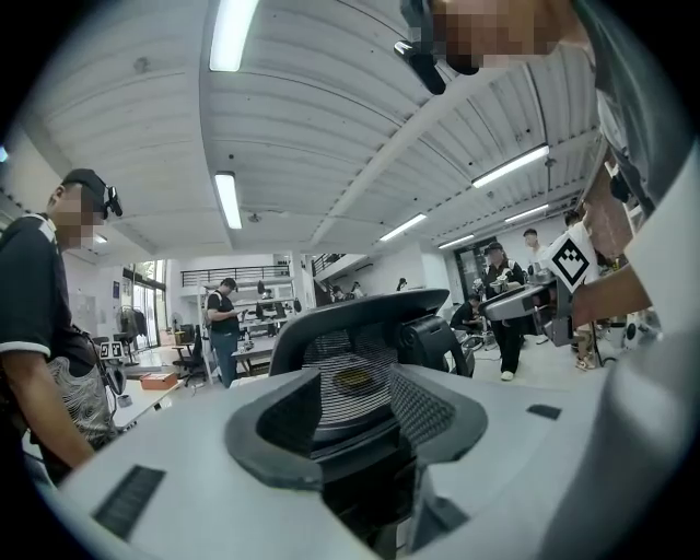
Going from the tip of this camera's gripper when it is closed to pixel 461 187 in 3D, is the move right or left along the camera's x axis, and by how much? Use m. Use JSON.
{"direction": "right", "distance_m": 2.024}

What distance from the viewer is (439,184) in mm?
2432

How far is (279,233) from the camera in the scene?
3482 millimetres

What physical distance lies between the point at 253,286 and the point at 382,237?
2.963 metres

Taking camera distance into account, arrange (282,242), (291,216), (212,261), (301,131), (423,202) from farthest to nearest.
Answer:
(212,261), (282,242), (423,202), (291,216), (301,131)

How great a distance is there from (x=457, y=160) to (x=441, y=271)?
11.625 feet

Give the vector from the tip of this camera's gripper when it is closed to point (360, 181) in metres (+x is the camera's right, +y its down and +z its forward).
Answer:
(0.111, -1.452, 1.990)

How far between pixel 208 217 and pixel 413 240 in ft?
15.986

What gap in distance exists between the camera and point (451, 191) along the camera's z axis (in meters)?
2.660

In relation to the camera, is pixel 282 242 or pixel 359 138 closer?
pixel 359 138

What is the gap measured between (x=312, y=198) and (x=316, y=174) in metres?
0.546

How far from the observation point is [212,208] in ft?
6.129

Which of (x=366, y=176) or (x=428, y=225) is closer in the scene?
(x=366, y=176)

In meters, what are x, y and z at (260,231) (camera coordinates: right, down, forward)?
(-1.939, -1.058, 3.183)

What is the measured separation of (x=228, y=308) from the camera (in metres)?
2.032

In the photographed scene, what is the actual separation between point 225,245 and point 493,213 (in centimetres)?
697.3

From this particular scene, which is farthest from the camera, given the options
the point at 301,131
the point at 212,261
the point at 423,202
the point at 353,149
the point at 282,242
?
the point at 212,261

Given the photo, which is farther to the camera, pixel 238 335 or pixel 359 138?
pixel 238 335

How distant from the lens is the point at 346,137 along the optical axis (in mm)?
1475

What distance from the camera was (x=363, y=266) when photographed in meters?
5.571

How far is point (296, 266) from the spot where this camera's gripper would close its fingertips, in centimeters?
409.1

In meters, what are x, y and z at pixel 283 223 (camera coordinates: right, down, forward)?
(-1.383, -1.165, 3.117)

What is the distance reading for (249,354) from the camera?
1.976 meters

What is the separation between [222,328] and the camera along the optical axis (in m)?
1.894

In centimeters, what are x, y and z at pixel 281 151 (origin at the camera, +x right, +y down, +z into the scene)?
(-79.1, -146.2, 149.7)

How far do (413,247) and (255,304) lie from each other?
169.33 inches

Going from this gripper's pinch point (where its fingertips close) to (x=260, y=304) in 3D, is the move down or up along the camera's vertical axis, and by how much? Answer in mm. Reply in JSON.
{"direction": "down", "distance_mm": 422}
